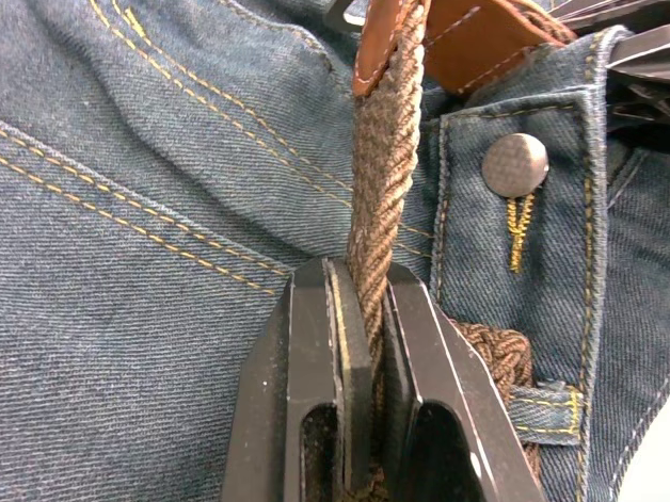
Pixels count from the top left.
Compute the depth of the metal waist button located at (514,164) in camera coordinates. 10.4 cm from the camera.
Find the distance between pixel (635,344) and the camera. Close to 11.7 cm.
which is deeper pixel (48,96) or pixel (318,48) The more distant is pixel (318,48).
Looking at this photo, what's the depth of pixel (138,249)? 9.7 cm from the camera.
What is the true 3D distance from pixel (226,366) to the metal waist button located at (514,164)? About 8.4 cm, straight-line.
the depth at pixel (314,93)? Approximately 12.6 cm.
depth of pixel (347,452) Maybe 6.3 cm.
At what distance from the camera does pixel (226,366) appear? I'd estimate 9.4 cm.
